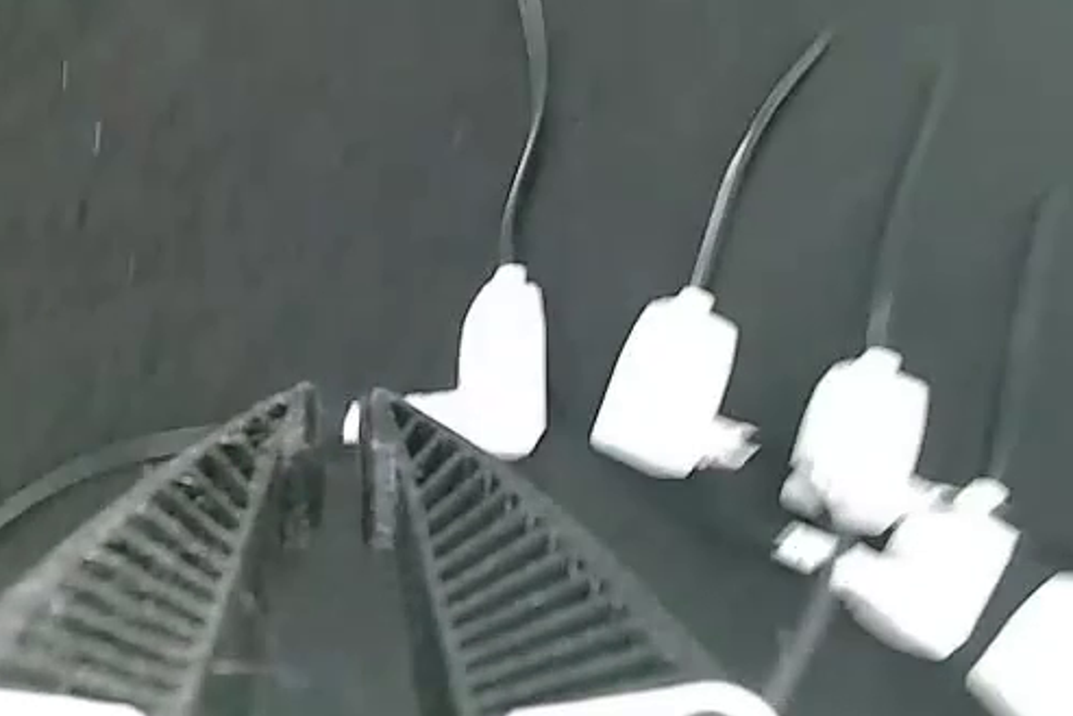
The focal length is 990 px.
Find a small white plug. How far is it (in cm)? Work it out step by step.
Location: (919, 595)
Edge pixels: (908, 519), (972, 631)
Size in the image = √((972 - 908)² + (631 - 519)²) = 129 px
Real size ≈ 4.4 cm
Distance = focal length · real size / size in the image = 990 · 4.4 / 129 = 33.8 cm
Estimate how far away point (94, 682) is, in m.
0.080
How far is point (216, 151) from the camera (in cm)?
32.8
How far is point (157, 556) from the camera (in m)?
0.094
